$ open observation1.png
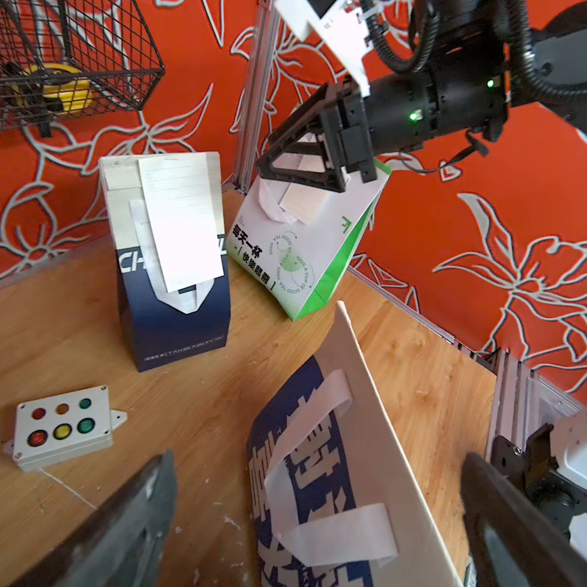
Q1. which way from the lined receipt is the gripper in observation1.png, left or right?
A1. right

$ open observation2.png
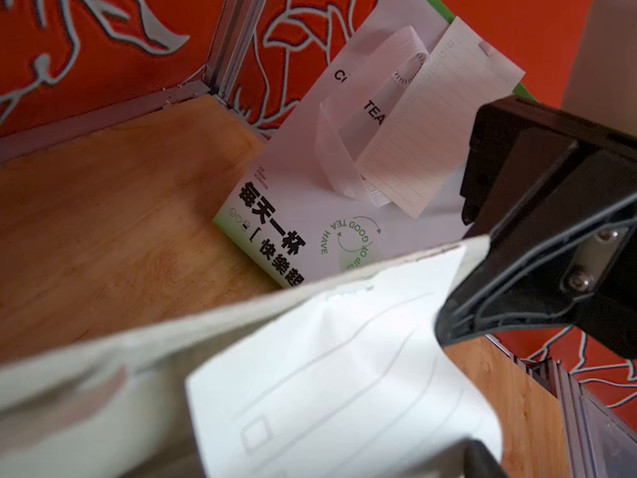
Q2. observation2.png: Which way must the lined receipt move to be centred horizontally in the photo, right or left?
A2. left

